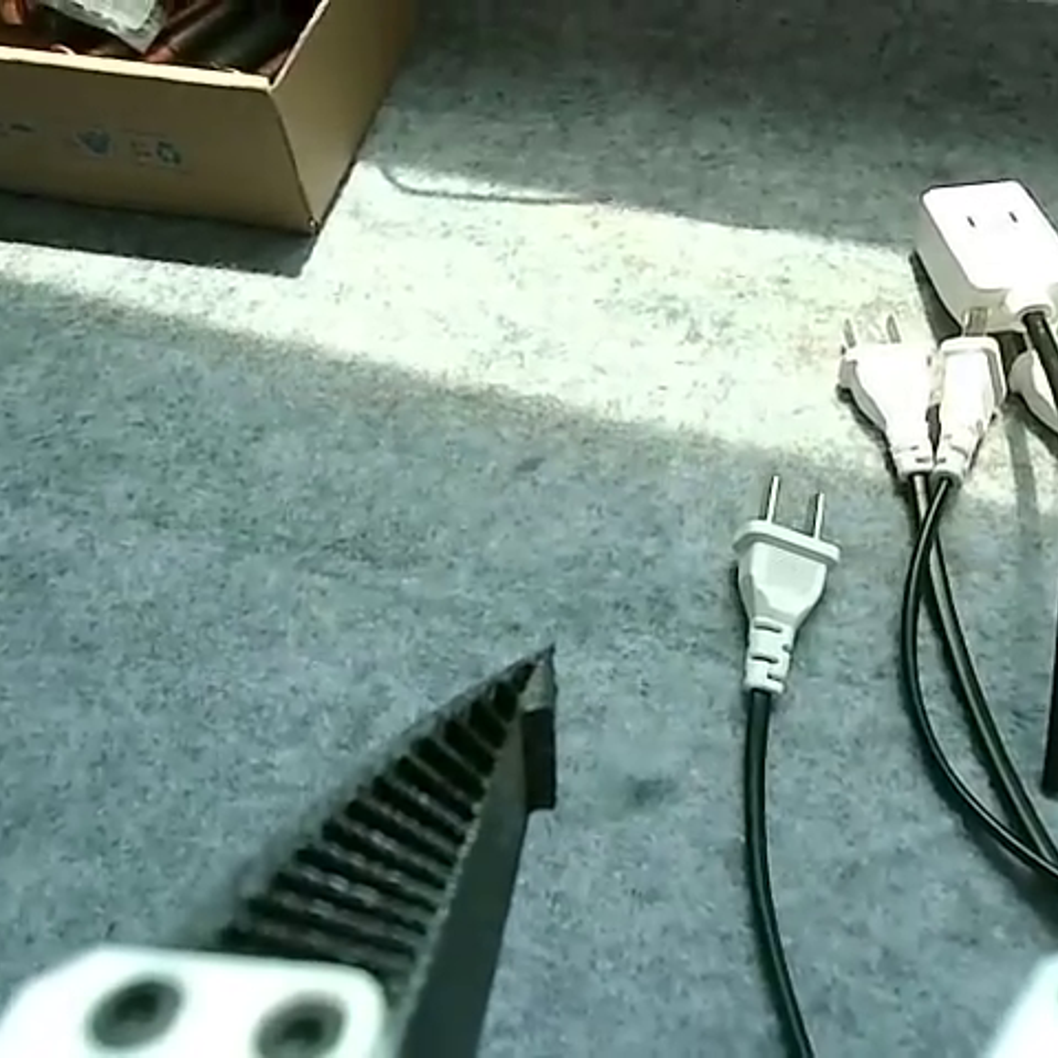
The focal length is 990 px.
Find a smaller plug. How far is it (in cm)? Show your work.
Location: (884, 375)
Edges: (851, 397), (931, 397)
Span in pixels = 931 - 851 = 80 px
Actual span ≈ 2.0 cm
Distance = focal length × actual span / span in pixels = 990 × 2.0 / 80 = 24.8 cm
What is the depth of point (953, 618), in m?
0.23
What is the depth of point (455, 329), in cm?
28.2
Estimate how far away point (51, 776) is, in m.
0.21
